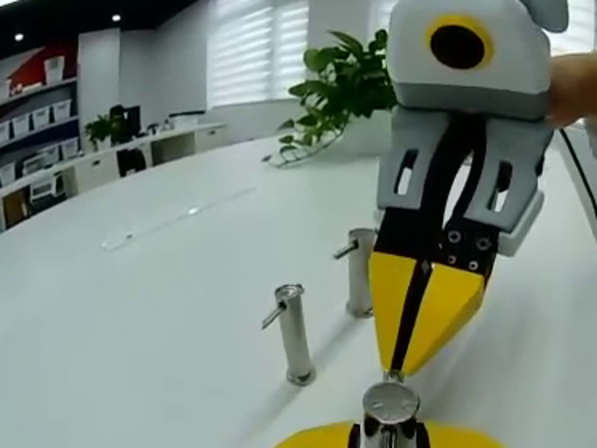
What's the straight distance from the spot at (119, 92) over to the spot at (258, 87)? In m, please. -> 2.663 meters
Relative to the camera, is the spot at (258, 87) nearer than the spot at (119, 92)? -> yep
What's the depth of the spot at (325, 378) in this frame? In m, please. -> 0.192 meters
